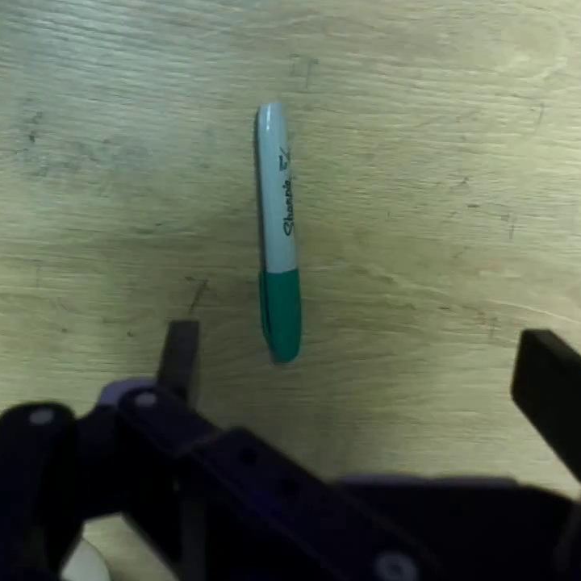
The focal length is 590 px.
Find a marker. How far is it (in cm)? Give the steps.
Pixel: (281, 229)
Opposite edges: (271, 102), (283, 363)
Size in pixels = sqrt((283 - 271)^2 + (363 - 102)^2) = 261 px
Real size ≈ 13.9 cm
Depth = focal length * real size / size in pixels = 590 * 13.9 / 261 = 31.4 cm
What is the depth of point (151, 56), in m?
0.295
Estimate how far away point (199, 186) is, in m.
0.314
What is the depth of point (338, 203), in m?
0.326
